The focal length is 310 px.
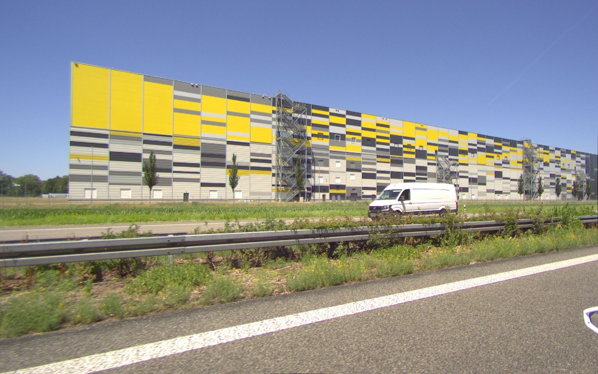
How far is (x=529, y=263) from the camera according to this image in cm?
647

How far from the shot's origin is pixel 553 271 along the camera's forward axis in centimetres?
593

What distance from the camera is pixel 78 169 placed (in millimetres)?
63771

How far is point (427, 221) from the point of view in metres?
8.38

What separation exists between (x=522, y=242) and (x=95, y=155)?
2998 inches

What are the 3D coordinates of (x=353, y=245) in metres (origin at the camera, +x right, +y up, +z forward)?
(1.34, -1.37, 7.88)

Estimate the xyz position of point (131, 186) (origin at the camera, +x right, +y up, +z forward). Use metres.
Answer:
(-37.94, 0.65, 68.47)

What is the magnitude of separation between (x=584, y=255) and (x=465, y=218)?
3.22 m

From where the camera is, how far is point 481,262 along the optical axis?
647cm

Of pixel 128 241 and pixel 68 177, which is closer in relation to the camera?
pixel 128 241

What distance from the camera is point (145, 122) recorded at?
7013 cm

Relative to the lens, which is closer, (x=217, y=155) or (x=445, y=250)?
(x=445, y=250)

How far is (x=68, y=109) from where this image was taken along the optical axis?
207 feet

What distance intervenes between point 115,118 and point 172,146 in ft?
41.7

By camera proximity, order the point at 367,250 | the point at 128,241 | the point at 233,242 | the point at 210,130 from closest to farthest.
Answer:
1. the point at 128,241
2. the point at 233,242
3. the point at 367,250
4. the point at 210,130

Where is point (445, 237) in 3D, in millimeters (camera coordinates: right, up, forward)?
(3836, -1236, 8146)

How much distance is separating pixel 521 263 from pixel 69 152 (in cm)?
7754

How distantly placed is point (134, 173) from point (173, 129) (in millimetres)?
12903

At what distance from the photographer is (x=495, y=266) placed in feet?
20.0

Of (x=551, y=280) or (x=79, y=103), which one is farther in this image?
(x=79, y=103)

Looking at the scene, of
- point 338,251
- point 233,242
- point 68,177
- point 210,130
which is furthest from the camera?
point 210,130

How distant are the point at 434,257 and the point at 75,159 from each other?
75.9 m

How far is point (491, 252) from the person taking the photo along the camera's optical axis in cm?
752
